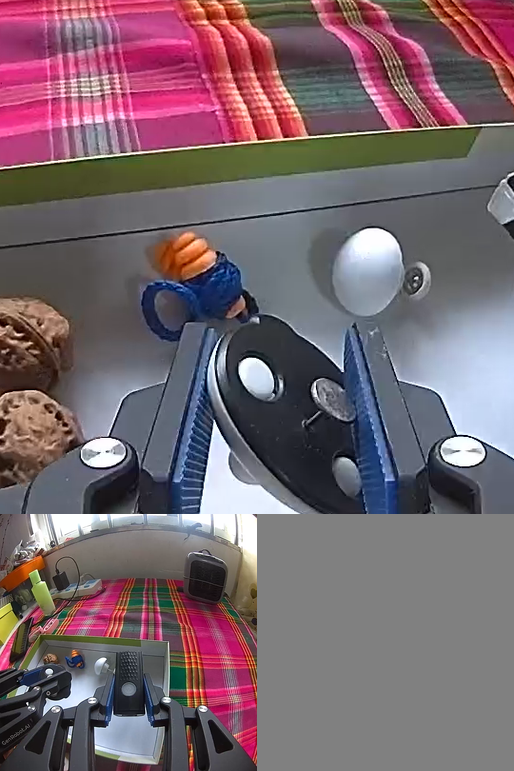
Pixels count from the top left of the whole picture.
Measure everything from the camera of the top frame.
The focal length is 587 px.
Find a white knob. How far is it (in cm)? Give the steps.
Location: (370, 273)
Edges: (345, 310), (402, 249)
Size in the image = √((402 - 345)² + (310 - 249)²) = 83 px
Real size ≈ 2.4 cm
Depth = focal length · real size / size in the image = 587 · 2.4 / 83 = 17.0 cm
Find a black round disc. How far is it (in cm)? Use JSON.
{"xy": [294, 416], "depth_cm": 10.1}
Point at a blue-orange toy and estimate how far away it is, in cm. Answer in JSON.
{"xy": [199, 292], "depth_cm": 15.4}
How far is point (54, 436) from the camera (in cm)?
11.4
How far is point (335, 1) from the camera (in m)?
0.297
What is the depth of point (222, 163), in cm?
17.0
